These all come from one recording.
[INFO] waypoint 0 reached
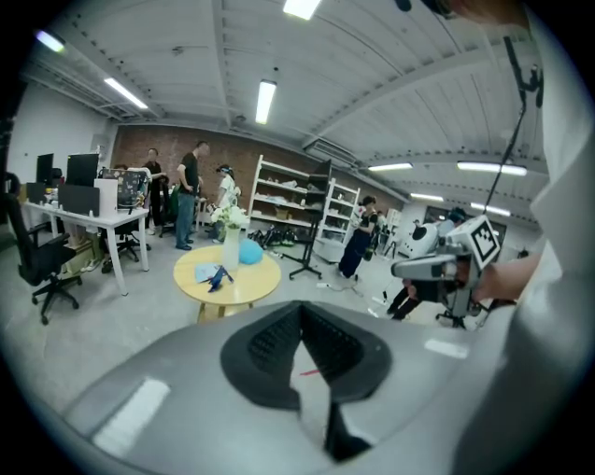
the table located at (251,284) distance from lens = 0.66 m
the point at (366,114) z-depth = 1.69 m
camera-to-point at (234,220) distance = 0.59 m
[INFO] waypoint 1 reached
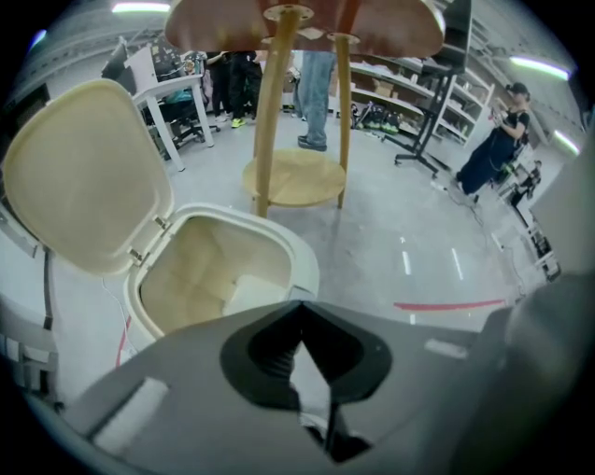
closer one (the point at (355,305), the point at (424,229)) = The point at (355,305)
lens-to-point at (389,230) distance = 0.66 m
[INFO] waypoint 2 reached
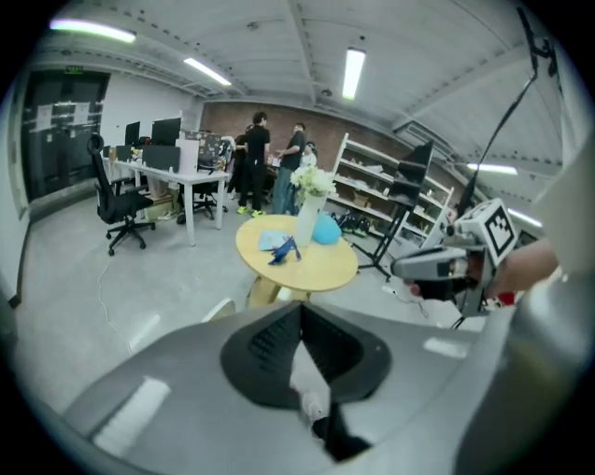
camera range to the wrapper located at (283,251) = 0.46 m
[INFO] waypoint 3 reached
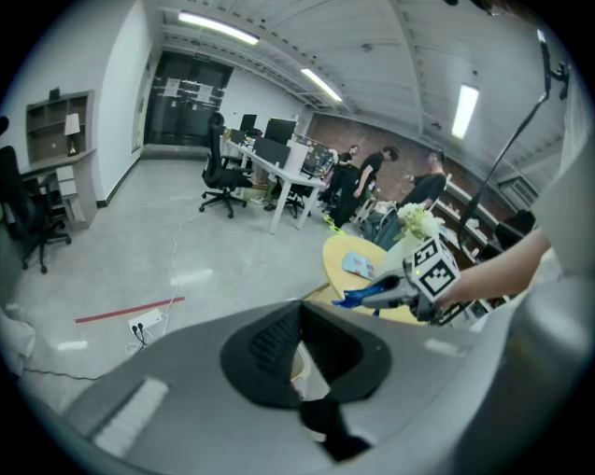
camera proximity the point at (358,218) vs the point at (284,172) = The point at (284,172)
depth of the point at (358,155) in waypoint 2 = 2.96 m
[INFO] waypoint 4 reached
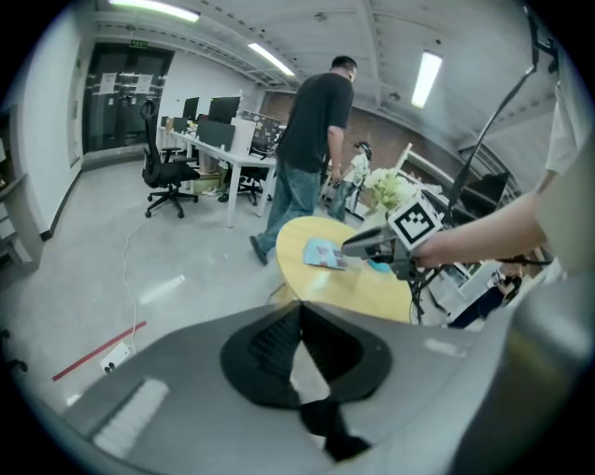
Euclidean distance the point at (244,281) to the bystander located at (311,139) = 1.11 m
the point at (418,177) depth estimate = 2.14 m
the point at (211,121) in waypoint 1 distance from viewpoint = 1.59 m
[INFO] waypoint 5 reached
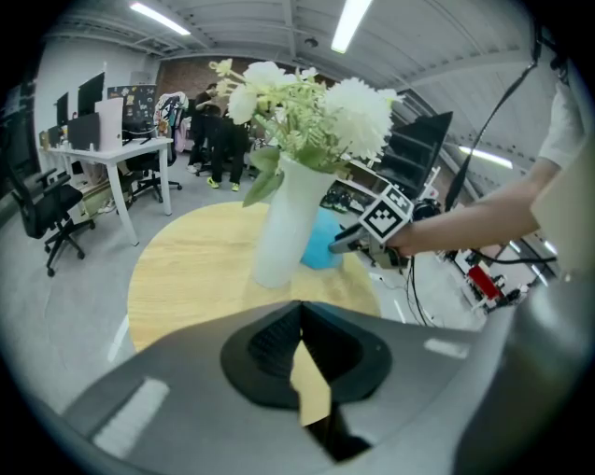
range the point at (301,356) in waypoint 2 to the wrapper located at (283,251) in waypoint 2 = 0.84 m
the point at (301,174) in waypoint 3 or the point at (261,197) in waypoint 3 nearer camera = The point at (301,174) in waypoint 3
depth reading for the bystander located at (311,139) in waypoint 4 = 0.75 m
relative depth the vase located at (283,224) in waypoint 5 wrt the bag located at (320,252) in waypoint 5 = -0.15 m
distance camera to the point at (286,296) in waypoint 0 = 1.67 m
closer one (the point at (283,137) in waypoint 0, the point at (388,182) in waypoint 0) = The point at (283,137) in waypoint 0
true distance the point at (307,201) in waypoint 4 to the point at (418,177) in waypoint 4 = 2.72 m
